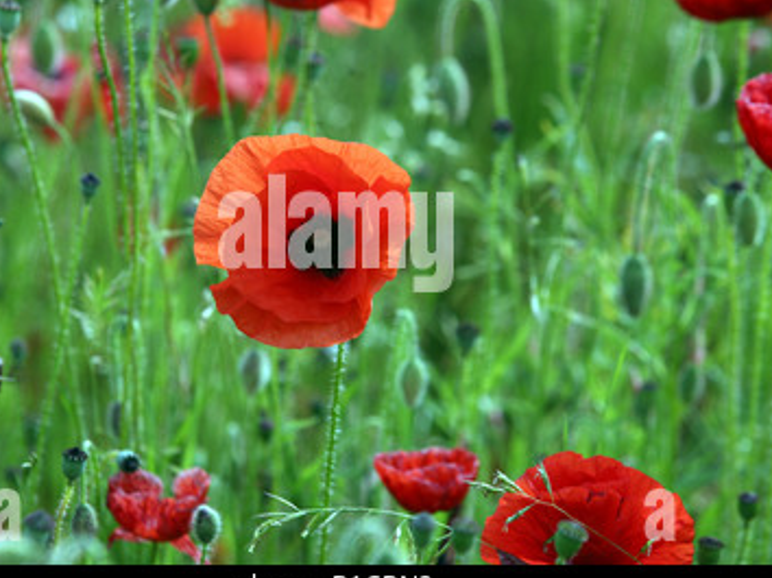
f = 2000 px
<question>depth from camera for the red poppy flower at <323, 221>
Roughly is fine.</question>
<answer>I'd say 65 cm.</answer>
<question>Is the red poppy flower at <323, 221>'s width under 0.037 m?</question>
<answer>No.</answer>
